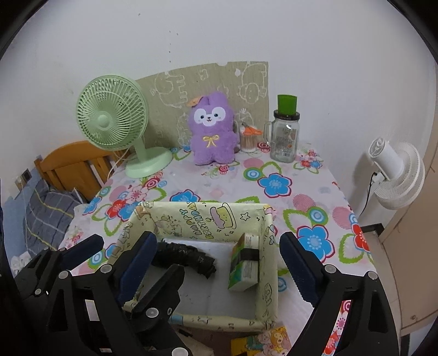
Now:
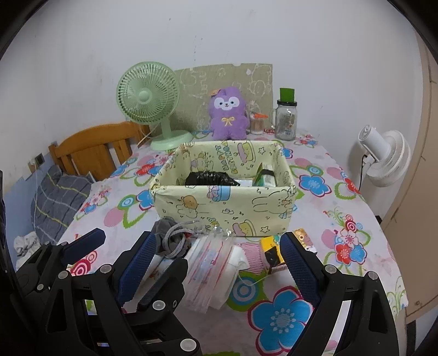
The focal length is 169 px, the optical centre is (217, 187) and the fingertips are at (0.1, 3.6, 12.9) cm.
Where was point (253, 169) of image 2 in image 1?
[233, 235]
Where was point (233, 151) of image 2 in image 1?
[205, 216]
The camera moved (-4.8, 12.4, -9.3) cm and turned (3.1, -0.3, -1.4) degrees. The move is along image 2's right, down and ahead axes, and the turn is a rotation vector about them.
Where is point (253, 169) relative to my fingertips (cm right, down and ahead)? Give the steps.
In image 1: (233, 235)
Lens distortion: small
With the camera's turn undone = (233, 235) rotated by (-3.1, 0.3, 1.4) degrees = (233, 245)
Disparity in y = 245 - 169 = 76 px
Pixels from centre = 245 - 187 = 58 px
Depth = (focal length * move down - pixels from centre * move ahead) / disparity = (169 * 12.4 - 58 * (-9.3)) / 76 = (2095.6 - (-539.4)) / 76 = 2635 / 76 = 34.7 cm
Right of the camera ≈ 7.5 cm
Down from the camera ≈ -3.8 cm
From the fingertips = (right, down, depth) - fingertips = (7.5, -3.8, 34.7) - (0.1, 3.6, 12.9) = (7.4, -7.4, 21.8) cm
Would closing now pinch that exact spot? no
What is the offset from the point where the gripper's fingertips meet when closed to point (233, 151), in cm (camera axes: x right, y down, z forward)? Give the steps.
In image 1: (205, 216)
Lens distortion: small
With the camera's turn undone = (205, 216) rotated by (-3.1, 0.3, 1.4) degrees = (205, 225)
Disparity in y = 225 - 151 = 74 px
Pixels from centre = 225 - 187 = 38 px
Depth = (focal length * move down - pixels from centre * move ahead) / disparity = (169 * 12.4 - 38 * (-9.3)) / 74 = (2095.6 - (-353.4)) / 74 = 2449 / 74 = 33.1 cm
Right of the camera ≈ 3.2 cm
Down from the camera ≈ -7.3 cm
From the fingertips = (right, down, depth) - fingertips = (3.2, -7.3, 33.1) - (0.1, 3.6, 12.9) = (3.1, -10.9, 20.2) cm
Would closing now pinch that exact spot? no
